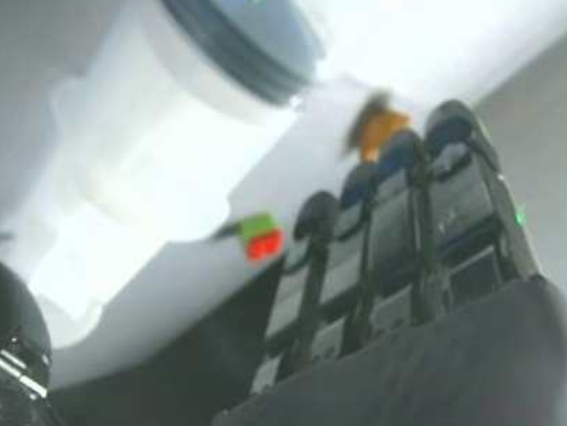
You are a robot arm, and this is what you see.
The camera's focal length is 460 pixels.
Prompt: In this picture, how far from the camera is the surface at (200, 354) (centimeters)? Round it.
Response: about 69 centimeters

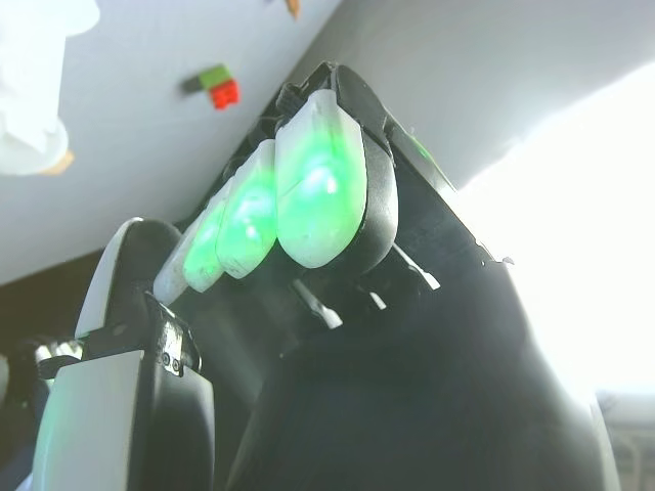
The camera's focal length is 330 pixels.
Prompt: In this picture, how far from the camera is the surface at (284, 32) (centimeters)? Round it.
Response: about 38 centimeters

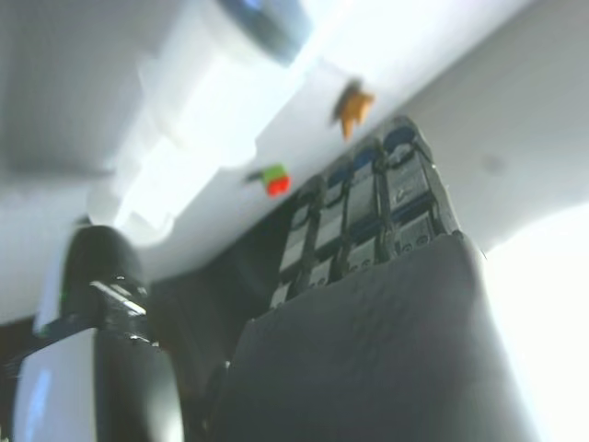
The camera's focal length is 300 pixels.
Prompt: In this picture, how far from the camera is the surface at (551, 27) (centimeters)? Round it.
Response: about 41 centimeters

